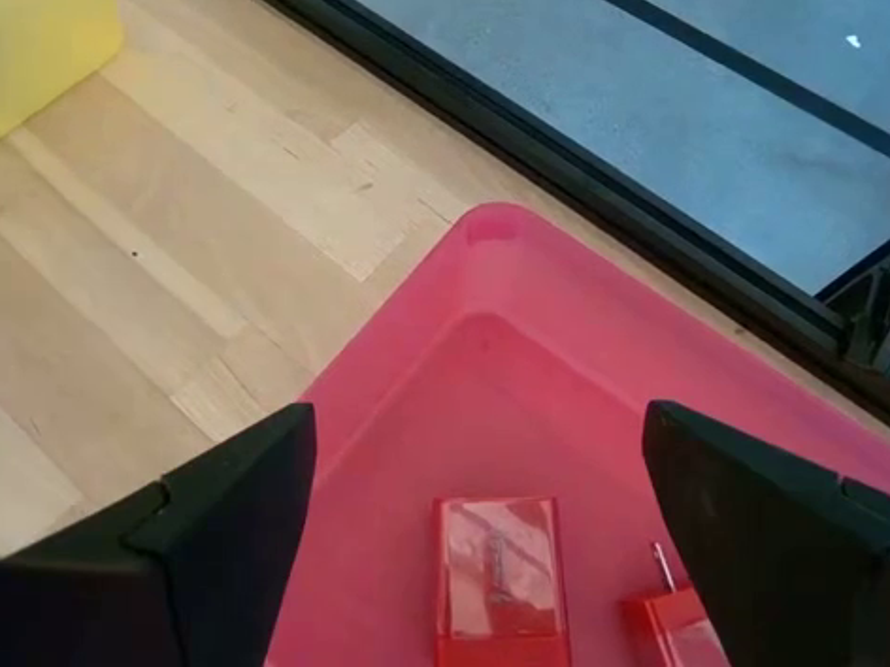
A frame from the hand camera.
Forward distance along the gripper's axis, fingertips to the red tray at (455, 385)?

14.4 cm

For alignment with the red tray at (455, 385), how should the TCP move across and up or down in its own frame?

left: 0.1 cm; down: 6.1 cm

